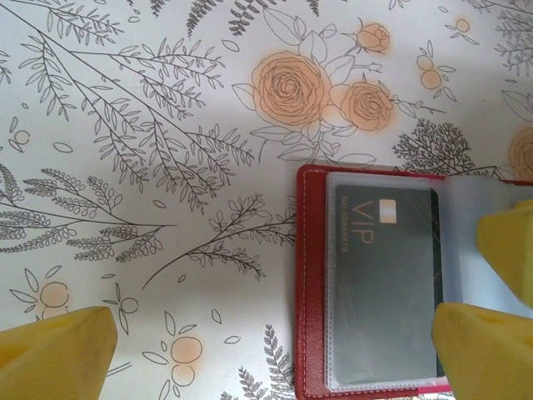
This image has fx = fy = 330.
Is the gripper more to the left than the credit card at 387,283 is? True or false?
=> True.
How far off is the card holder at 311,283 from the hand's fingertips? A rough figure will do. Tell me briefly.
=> 2 inches in a straight line.
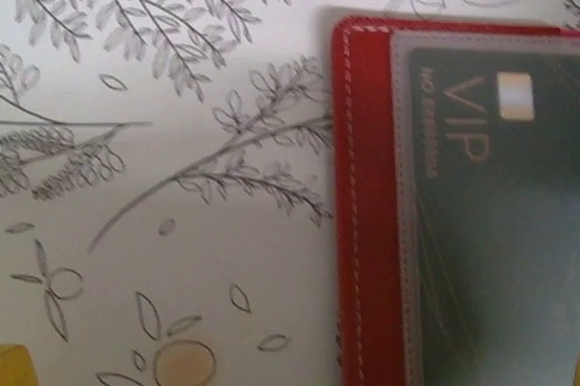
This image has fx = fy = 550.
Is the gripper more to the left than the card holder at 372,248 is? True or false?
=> True.
